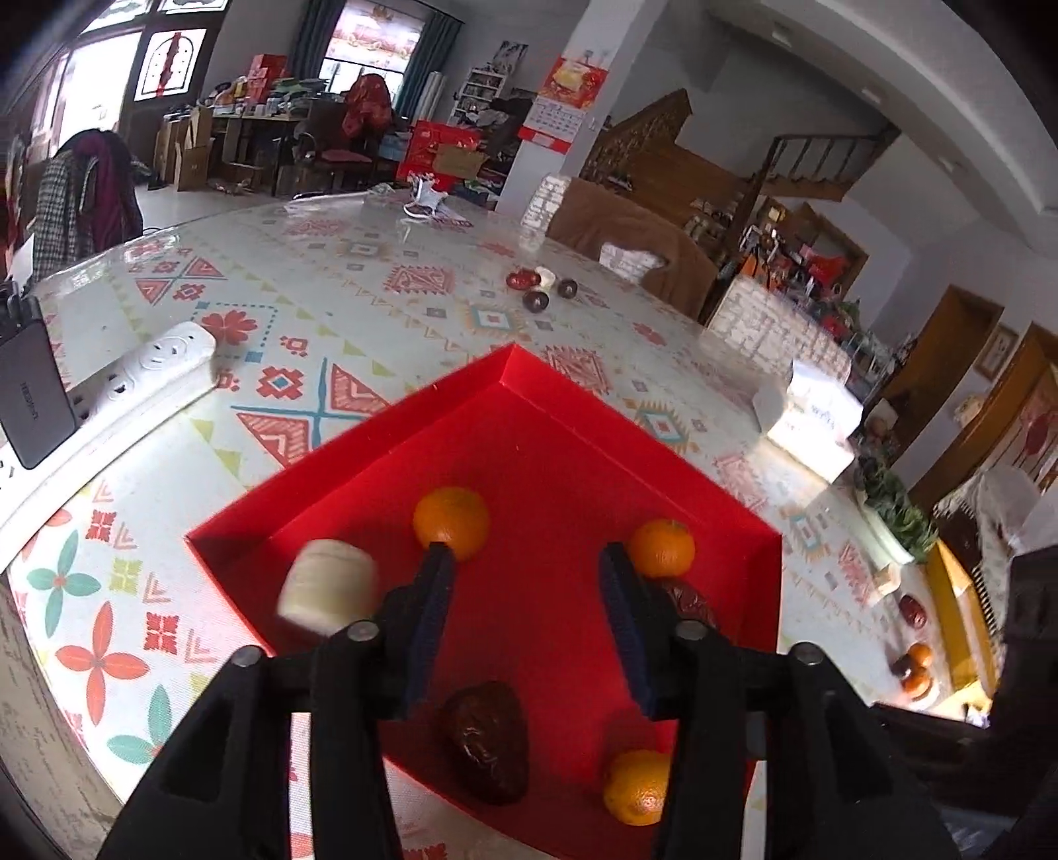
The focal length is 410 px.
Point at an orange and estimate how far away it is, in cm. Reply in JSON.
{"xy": [449, 515], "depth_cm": 16.5}
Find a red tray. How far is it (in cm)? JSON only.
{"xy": [567, 475], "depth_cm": 24.9}
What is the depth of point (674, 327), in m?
0.592
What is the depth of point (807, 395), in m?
0.415
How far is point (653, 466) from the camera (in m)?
0.262
